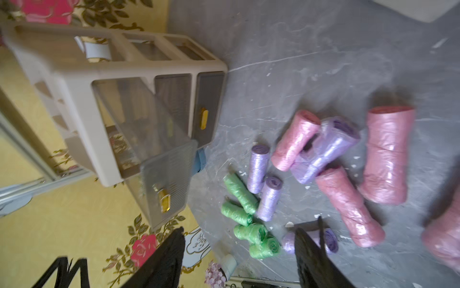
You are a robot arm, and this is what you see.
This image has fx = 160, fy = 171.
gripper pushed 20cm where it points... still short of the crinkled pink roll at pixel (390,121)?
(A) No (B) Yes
A
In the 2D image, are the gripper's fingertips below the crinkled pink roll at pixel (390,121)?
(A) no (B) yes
B
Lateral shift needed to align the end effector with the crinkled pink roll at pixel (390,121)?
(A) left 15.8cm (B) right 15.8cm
B
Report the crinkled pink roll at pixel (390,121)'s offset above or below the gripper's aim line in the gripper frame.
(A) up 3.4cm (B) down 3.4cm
A
